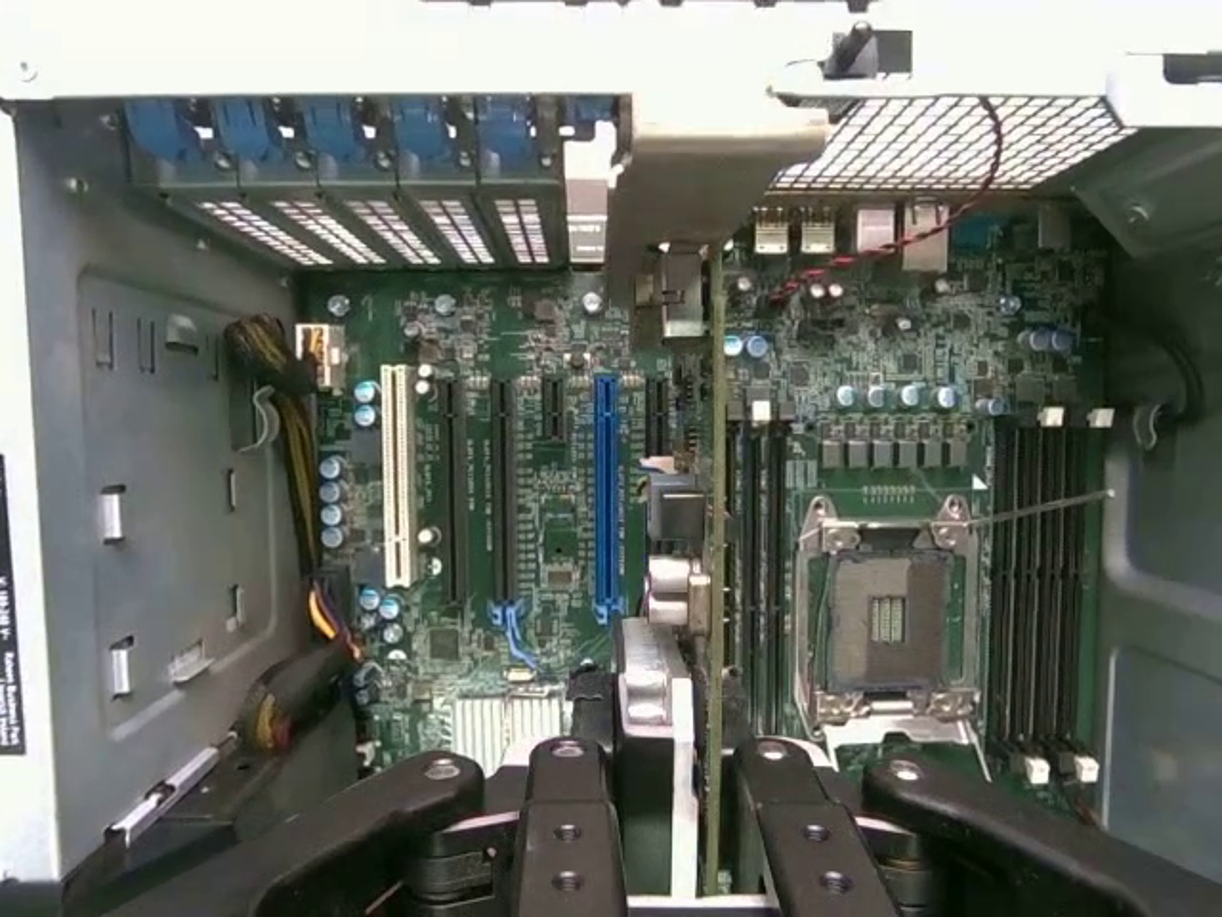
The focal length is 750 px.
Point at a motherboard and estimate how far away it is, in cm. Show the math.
Pixel: (503, 411)
Endpoints: (323, 542), (1089, 485)
Size in pixels = √((1089 − 323)² + (542 − 485)²) = 768 px
Actual size ≈ 31.1 cm
Distance = focal length × actual size ÷ size in pixels = 750 × 31.1 ÷ 768 = 30.4 cm
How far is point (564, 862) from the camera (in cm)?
7.9
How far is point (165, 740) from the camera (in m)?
0.202
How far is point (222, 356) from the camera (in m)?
0.239
